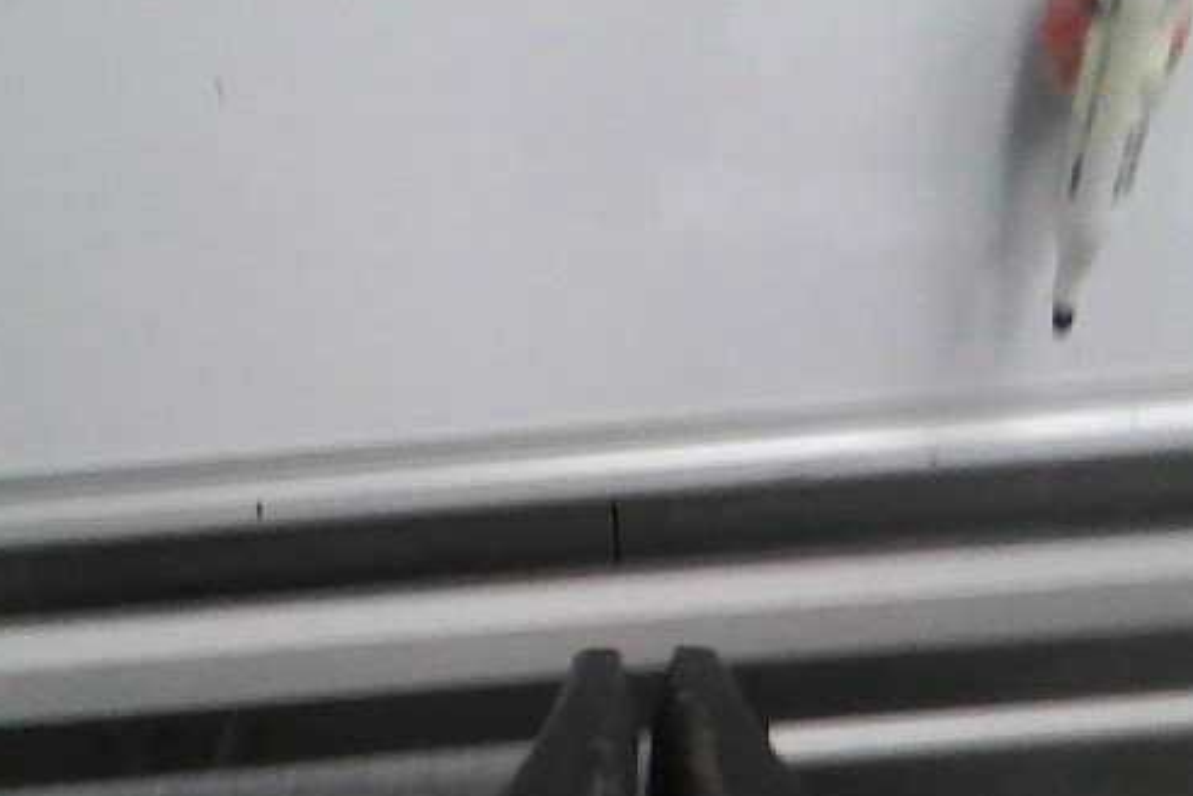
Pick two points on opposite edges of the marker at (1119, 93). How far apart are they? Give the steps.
Real span ≈ 1.6 cm
Opposite edges: (1078, 83), (1158, 104)
Span in pixels = √((1158 - 1078)² + (104 - 83)²) = 83 px
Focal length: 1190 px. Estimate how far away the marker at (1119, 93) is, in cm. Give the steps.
Depth = focal length · real span / span in pixels = 1190 · 1.6 / 83 = 22.9 cm
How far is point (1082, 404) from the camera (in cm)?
29.6
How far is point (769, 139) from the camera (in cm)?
25.8
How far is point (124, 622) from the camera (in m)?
0.323
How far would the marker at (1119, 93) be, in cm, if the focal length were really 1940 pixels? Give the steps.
Depth = focal length · real span / span in pixels = 1940 · 1.6 / 83 = 37.4 cm
